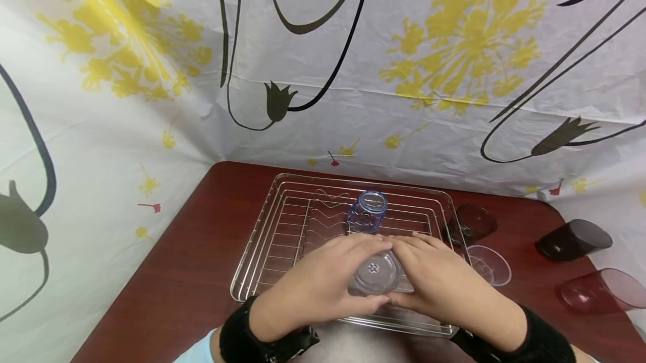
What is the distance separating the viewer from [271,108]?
1.772 ft

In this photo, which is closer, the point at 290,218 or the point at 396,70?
the point at 396,70

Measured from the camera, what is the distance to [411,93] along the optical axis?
0.46 metres

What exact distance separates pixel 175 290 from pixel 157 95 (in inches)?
16.50

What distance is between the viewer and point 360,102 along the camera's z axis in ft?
1.64

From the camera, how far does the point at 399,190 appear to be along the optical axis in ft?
1.94

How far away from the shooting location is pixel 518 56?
0.39 metres

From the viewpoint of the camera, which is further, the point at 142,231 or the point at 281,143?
the point at 281,143

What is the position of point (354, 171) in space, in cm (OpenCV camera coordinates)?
(9.5, -3.1, 67.3)

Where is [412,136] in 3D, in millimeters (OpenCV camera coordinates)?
(213, -115, 548)

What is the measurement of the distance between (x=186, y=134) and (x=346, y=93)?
395 millimetres

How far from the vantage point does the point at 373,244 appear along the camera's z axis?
0.28 meters

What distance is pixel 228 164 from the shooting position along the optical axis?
780mm

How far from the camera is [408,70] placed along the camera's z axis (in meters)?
0.43

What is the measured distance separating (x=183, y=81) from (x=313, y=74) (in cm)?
26.8

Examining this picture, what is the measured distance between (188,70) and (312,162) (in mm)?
366

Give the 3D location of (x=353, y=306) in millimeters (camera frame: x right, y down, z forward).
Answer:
(37, 156, 266)

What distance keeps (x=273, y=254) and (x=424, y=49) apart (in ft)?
1.75

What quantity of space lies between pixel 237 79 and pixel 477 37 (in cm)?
45.2

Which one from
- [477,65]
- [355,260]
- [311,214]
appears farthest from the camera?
[311,214]

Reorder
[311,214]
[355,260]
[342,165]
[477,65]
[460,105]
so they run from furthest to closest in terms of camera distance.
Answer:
[342,165], [311,214], [460,105], [477,65], [355,260]

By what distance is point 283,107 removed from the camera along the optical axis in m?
0.54

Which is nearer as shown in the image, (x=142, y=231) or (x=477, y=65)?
(x=477, y=65)
